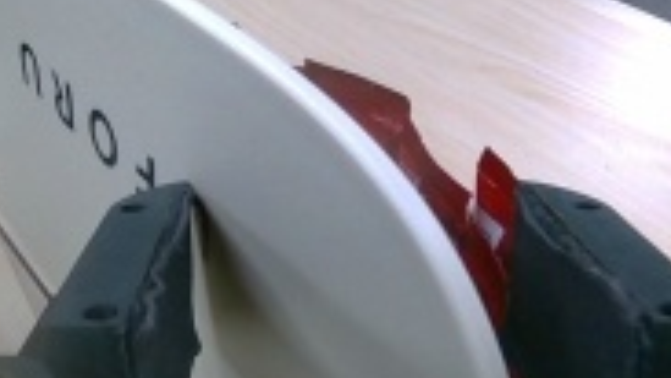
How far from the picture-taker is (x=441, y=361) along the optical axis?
0.072 m

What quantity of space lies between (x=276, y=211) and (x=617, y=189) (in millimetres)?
325

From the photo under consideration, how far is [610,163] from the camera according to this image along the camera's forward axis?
39.5 centimetres

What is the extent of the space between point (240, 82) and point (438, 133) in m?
0.343

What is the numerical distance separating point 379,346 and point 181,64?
0.038 metres

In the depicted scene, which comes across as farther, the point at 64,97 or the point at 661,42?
the point at 661,42

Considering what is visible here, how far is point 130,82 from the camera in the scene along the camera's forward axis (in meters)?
0.101

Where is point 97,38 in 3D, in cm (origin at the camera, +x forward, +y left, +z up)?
(10.6, 3.2, 2.0)

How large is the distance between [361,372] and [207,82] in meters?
0.035

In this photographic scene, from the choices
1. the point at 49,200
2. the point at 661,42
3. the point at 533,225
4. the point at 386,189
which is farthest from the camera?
the point at 661,42

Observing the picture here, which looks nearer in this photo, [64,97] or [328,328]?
[328,328]

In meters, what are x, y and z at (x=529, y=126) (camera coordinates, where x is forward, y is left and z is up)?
(0.420, -0.100, 0.032)

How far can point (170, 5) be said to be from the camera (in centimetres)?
8.7

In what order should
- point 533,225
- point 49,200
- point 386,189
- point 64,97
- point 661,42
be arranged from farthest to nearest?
1. point 661,42
2. point 49,200
3. point 64,97
4. point 533,225
5. point 386,189

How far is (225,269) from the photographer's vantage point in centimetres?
9.7

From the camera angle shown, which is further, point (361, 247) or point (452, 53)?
point (452, 53)

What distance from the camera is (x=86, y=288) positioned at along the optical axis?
75 millimetres

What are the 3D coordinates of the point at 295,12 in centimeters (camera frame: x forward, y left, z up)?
(52.4, 2.7, 11.5)

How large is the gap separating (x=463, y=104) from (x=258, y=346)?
0.355 metres

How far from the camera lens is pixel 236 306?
99 mm

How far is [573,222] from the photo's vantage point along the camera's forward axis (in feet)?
0.300

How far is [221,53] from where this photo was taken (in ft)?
0.272

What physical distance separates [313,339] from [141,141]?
0.038 metres
